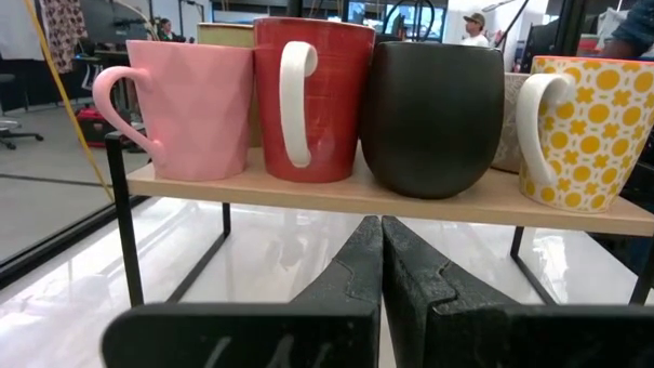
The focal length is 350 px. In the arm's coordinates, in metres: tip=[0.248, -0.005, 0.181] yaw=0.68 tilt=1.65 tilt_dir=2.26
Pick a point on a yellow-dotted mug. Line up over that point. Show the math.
Yellow-dotted mug: pixel (589, 101)
Going straight down, the gripper lands: below the image
Offset right in the image ≈ 0.149 m
Offset up in the image ≈ 0.138 m
Image right, in the arm's axes = (cos(yaw), sin(yaw)) = (cos(0.68), sin(0.68)) = (0.778, 0.629)
Image up, in the arm's axes = (-sin(yaw), cos(yaw)) = (-0.629, 0.778)
Move = offset right × image right + offset up × image up = 0.149 × (0.778, 0.629) + 0.138 × (-0.629, 0.778) = (0.029, 0.201) m
New position = tip + move = (0.248, -0.005) + (0.029, 0.201) = (0.277, 0.196) m
Distance to move = √(0.029² + 0.201²) = 0.203 m
Lined up before the move (within 0.02 m)? 0.203 ≥ 0.02, so no
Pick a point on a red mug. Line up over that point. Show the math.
Red mug: pixel (314, 53)
Going straight down, the gripper lands: below the image
Offset right in the image ≈ -0.038 m
Offset up in the image ≈ 0.155 m
Image right, in the arm's axes = (cos(yaw), sin(yaw)) = (cos(0.68), sin(0.68)) = (0.778, 0.629)
Image up, in the arm's axes = (-sin(yaw), cos(yaw)) = (-0.629, 0.778)
Move = offset right × image right + offset up × image up = -0.038 × (0.778, 0.629) + 0.155 × (-0.629, 0.778) = (-0.127, 0.097) m
New position = tip + move = (0.248, -0.005) + (-0.127, 0.097) = (0.121, 0.092) m
Distance to move = √((-0.127)² + 0.097²) = 0.160 m
Lined up before the move (within 0.02 m)? 0.160 ≥ 0.02, so no
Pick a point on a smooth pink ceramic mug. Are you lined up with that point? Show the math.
Smooth pink ceramic mug: pixel (192, 79)
Going straight down, the gripper lands: below the image
Offset right in the image ≈ -0.123 m
Offset up in the image ≈ 0.155 m
Image right, in the arm's axes = (cos(yaw), sin(yaw)) = (cos(0.68), sin(0.68)) = (0.778, 0.629)
Image up, in the arm's axes = (-sin(yaw), cos(yaw)) = (-0.629, 0.778)
Move = offset right × image right + offset up × image up = -0.123 × (0.778, 0.629) + 0.155 × (-0.629, 0.778) = (-0.193, 0.043) m
New position = tip + move = (0.248, -0.005) + (-0.193, 0.043) = (0.055, 0.038) m
Distance to move = √((-0.193)² + 0.043²) = 0.198 m
Lined up (within 0.02 m)? 0.198 ≥ 0.02, so no
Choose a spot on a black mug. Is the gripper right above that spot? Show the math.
Black mug: pixel (430, 114)
Going straight down, the gripper lands: below the image
Offset right in the image ≈ 0.042 m
Offset up in the image ≈ 0.135 m
Image right, in the arm's axes = (cos(yaw), sin(yaw)) = (cos(0.68), sin(0.68)) = (0.778, 0.629)
Image up, in the arm's axes = (-sin(yaw), cos(yaw)) = (-0.629, 0.778)
Move = offset right × image right + offset up × image up = 0.042 × (0.778, 0.629) + 0.135 × (-0.629, 0.778) = (-0.052, 0.131) m
New position = tip + move = (0.248, -0.005) + (-0.052, 0.131) = (0.196, 0.126) m
Distance to move = √((-0.052)² + 0.131²) = 0.141 m
Lined up (within 0.02 m)? 0.141 ≥ 0.02, so no
